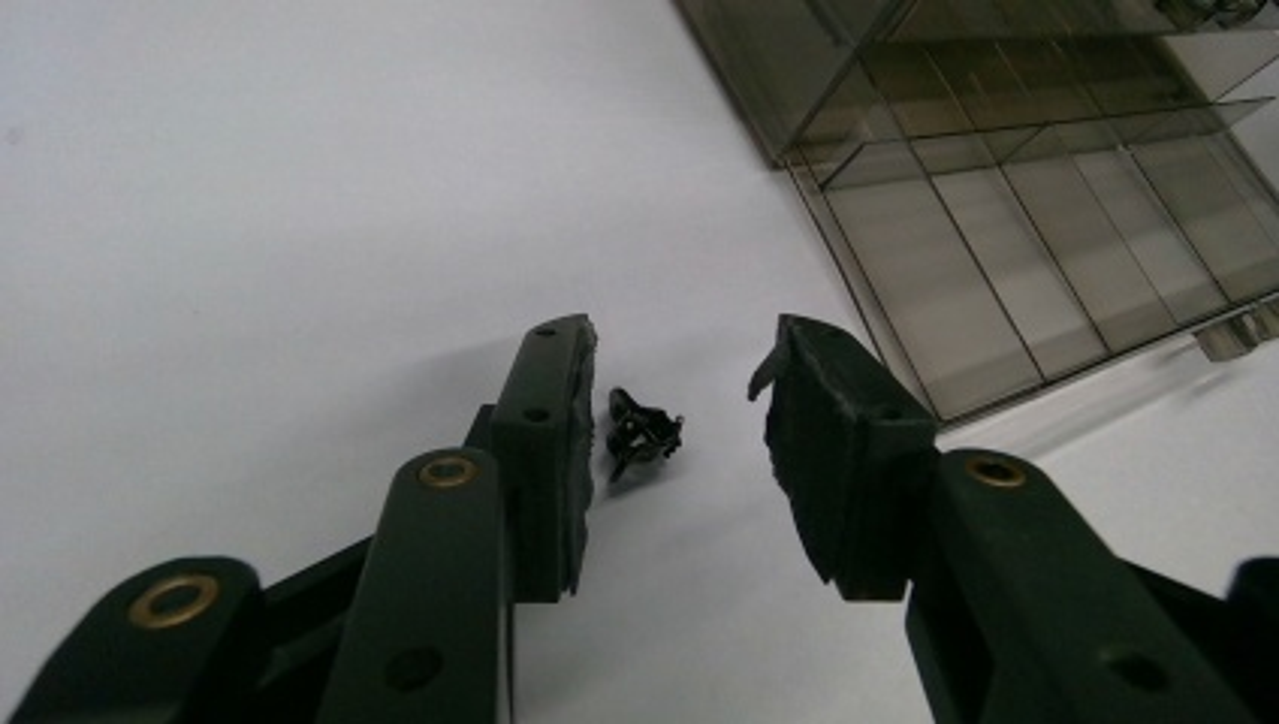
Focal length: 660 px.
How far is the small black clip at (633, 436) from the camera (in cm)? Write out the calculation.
Actual size ≈ 1.3 cm
Endpoints: (607, 435), (680, 440)
Size in the image = sqrt((680 - 607)^2 + (440 - 435)^2) = 73 px
Depth = focal length * actual size / size in the image = 660 * 1.3 / 73 = 11.8 cm
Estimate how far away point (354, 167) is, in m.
0.12
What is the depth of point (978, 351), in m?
0.16
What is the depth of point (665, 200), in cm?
14.9
